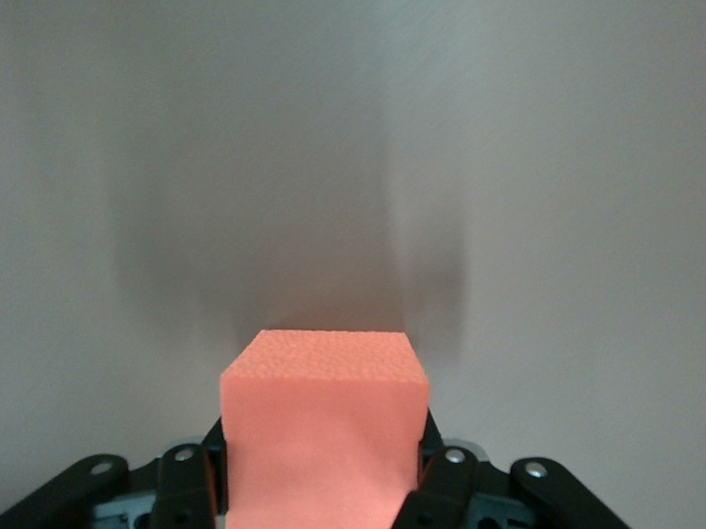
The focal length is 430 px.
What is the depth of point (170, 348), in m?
0.18
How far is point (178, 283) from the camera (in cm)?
17.9
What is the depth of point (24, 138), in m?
0.18
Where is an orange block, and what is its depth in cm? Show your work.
Pixel: (324, 407)
Edge pixels: (224, 429), (423, 429)
Size in pixels = 423 − 224 = 199 px
Physical size ≈ 5.5 cm
Distance = focal length × physical size ÷ size in pixels = 430 × 5.5 ÷ 199 = 11.9 cm
